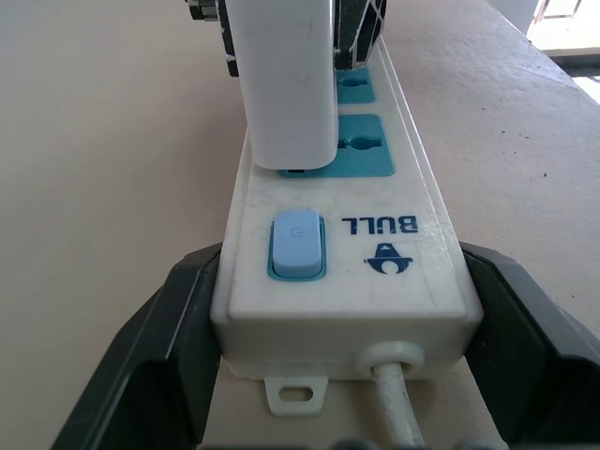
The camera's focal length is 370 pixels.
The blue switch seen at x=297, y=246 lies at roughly 8.4 cm from the camera.
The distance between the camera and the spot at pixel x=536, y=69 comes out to 21.3 cm.
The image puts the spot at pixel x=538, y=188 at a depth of 14.9 cm.
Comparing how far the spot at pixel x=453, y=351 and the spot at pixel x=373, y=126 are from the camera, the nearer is the spot at pixel x=453, y=351.
